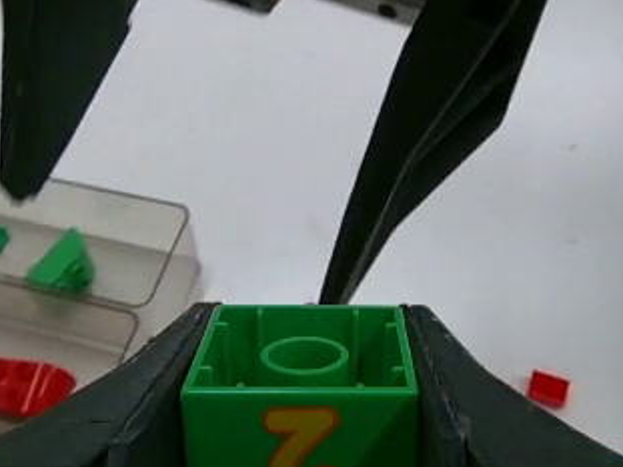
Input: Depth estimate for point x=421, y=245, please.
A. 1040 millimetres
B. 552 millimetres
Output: B. 552 millimetres
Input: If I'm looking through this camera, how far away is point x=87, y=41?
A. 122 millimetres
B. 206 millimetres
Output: B. 206 millimetres
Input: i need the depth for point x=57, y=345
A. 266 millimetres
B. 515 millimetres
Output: B. 515 millimetres
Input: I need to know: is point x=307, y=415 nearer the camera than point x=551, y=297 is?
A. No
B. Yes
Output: B. Yes
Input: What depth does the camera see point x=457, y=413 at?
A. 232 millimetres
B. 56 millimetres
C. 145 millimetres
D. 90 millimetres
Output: D. 90 millimetres
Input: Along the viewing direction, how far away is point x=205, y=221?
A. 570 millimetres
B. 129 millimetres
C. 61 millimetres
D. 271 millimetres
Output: A. 570 millimetres
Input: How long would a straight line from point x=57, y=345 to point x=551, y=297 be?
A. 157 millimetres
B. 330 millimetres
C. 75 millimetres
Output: B. 330 millimetres
